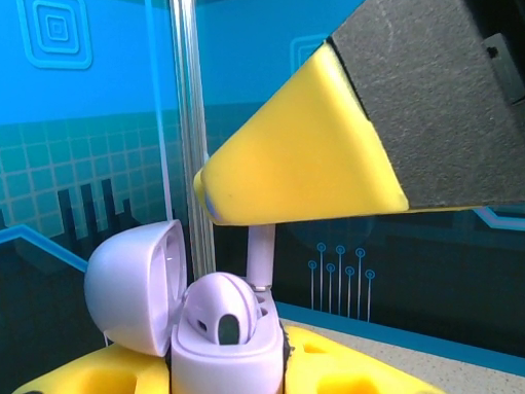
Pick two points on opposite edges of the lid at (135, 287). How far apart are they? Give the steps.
Real size ≈ 2.3 cm
Edge pixels: (135, 227), (135, 350)
Apparent size = 350 - 227 = 123 px
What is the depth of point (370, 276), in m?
0.726
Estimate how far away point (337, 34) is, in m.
0.072
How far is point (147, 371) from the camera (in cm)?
6.9
